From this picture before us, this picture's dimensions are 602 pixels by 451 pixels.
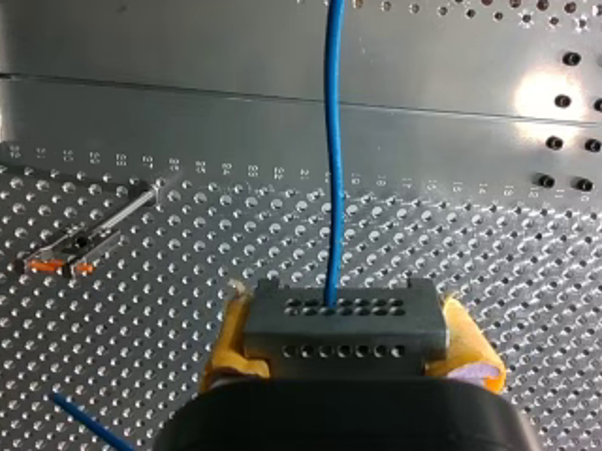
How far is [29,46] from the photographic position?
423mm

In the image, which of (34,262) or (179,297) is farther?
(179,297)

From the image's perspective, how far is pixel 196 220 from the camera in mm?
456

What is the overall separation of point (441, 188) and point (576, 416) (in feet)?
0.813

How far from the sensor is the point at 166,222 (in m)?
0.456

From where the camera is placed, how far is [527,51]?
40.5 centimetres

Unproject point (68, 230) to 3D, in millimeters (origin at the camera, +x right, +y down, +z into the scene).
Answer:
(-182, 4, 459)

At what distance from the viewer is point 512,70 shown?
410 mm

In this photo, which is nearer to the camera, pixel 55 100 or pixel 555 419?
pixel 55 100

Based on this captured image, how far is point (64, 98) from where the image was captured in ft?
1.419

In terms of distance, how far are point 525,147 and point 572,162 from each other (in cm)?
3.9

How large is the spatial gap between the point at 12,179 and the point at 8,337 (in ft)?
0.451

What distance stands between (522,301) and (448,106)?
6.88 inches

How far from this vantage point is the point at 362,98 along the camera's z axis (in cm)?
42.1

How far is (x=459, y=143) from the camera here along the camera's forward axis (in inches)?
16.79

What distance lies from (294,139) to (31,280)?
245 mm

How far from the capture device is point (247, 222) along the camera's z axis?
0.453m

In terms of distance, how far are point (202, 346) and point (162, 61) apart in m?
0.232

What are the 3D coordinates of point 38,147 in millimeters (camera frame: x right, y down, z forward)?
(-197, -59, 444)

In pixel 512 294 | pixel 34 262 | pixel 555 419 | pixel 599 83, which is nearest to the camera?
pixel 34 262

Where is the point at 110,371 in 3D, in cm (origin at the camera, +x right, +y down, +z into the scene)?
(-16.4, 12.6, 49.6)

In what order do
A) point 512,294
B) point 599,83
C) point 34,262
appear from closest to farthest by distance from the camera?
point 34,262
point 599,83
point 512,294

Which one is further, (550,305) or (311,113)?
(550,305)
